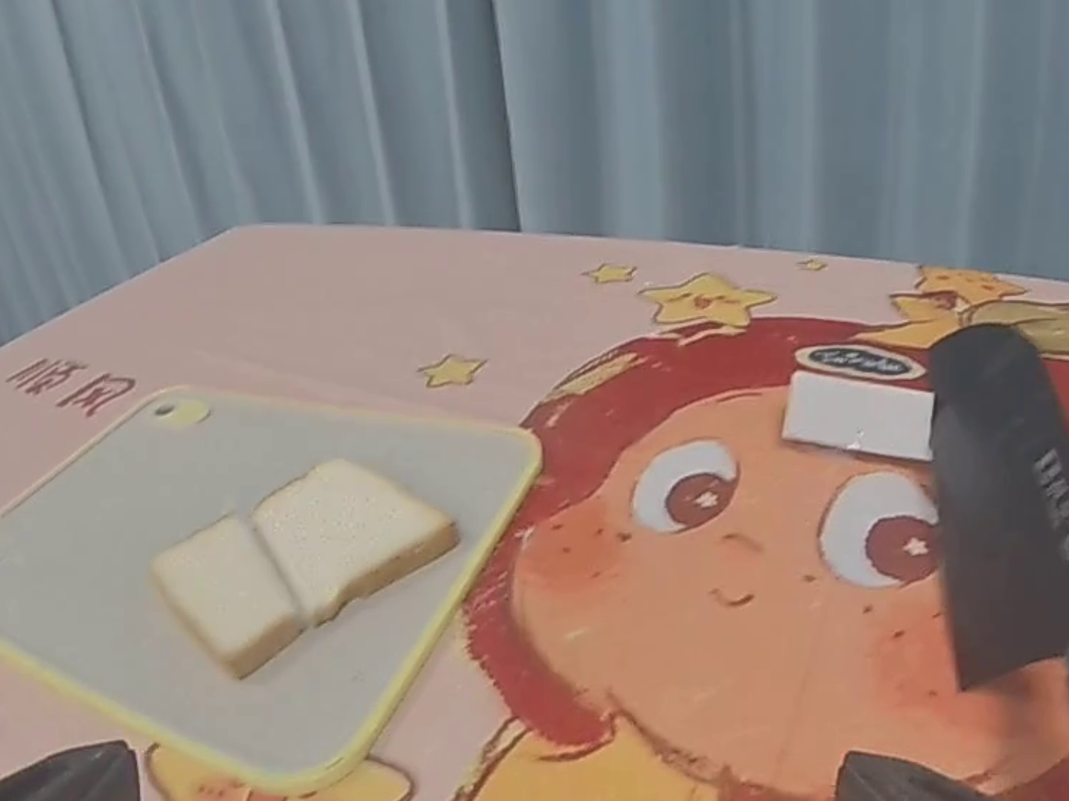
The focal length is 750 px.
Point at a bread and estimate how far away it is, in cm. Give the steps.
Position in the image: (344, 534)
Edge pixels: (277, 569), (408, 493)
Size in the image = sqrt((408 - 277)**2 + (569 - 493)**2) = 151 px
Real size ~ 5.9 cm
Depth = focal length * real size / size in the image = 750 * 5.9 / 151 = 29.3 cm
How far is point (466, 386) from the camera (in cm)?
40.2
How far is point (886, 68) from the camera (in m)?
0.806
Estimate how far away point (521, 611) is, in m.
0.256
